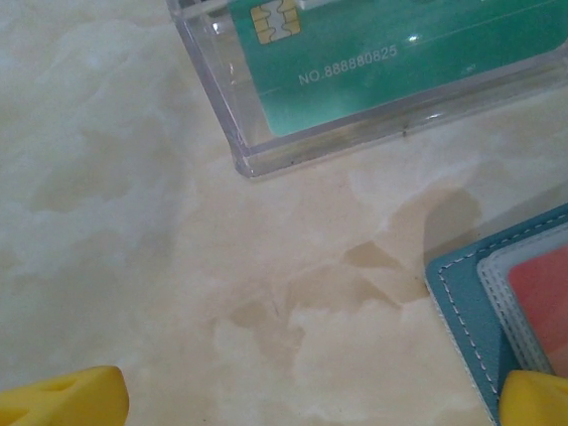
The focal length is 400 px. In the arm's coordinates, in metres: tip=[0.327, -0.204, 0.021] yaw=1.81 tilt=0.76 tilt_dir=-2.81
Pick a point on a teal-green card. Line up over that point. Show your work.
Teal-green card: pixel (333, 60)
Spot straight below the gripper: (317, 387)
Error right in the picture ≈ 0.007 m
Error up in the picture ≈ 0.082 m
Picture right, in the arm's axes = (cos(yaw), sin(yaw)) = (cos(1.81), sin(1.81)) = (-0.237, 0.972)
Picture up, in the arm's axes = (-sin(yaw), cos(yaw)) = (-0.972, -0.237)
Move = error right * picture right + error up * picture up = 0.007 * (-0.237, 0.972) + 0.082 * (-0.972, -0.237) = (-0.081, -0.013) m
Goal = tip + move = (0.327, -0.204) + (-0.081, -0.013) = (0.246, -0.217) m
Distance to move = sqrt((-0.081)^2 + (-0.013)^2) = 0.082 m
Lined up already (within 0.02 m)? 0.082 >= 0.02, so no
